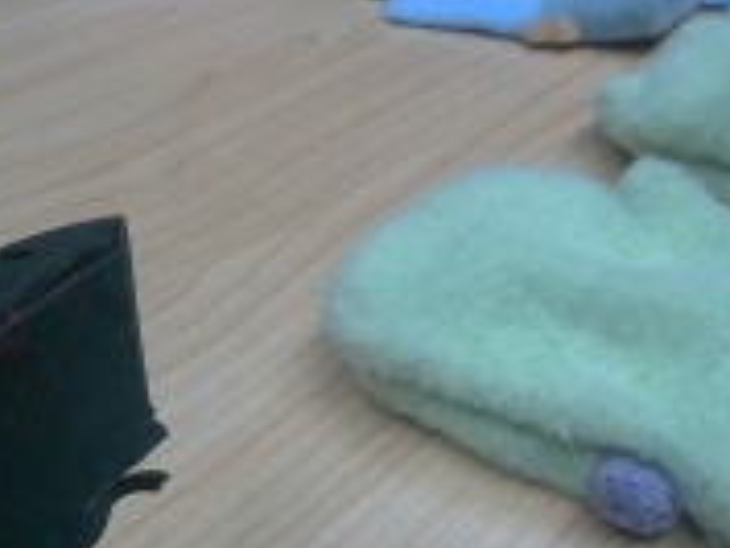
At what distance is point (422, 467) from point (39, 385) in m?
0.099

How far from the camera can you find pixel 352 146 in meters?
0.261

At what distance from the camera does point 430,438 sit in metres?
0.171

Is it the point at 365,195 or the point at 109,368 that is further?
the point at 365,195

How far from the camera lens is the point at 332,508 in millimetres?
162

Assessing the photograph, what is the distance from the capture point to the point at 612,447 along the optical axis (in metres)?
0.147

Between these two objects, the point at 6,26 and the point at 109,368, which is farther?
the point at 6,26

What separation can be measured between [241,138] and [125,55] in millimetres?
84

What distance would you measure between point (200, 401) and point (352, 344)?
0.037 meters

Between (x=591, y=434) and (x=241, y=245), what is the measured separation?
11.1cm

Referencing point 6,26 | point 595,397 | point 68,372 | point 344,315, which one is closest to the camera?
point 68,372

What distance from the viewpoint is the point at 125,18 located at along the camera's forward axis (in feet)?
1.169

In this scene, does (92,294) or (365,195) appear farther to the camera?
(365,195)

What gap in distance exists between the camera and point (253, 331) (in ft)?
0.660

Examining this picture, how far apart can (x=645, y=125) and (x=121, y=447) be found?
0.168 meters

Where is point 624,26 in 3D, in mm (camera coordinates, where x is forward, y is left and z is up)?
(283, -85, 81)

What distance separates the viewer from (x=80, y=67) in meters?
0.324

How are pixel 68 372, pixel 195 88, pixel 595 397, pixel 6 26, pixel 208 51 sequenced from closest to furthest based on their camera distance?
pixel 68 372, pixel 595 397, pixel 195 88, pixel 208 51, pixel 6 26

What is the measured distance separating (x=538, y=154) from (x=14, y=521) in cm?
19.5

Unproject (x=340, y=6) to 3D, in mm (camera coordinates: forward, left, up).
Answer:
(348, 9, 104)

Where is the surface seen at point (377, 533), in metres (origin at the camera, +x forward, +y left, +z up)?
(0.156, -0.003, -0.044)

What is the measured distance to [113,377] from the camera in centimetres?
8.9

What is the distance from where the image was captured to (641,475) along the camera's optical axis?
0.142 metres
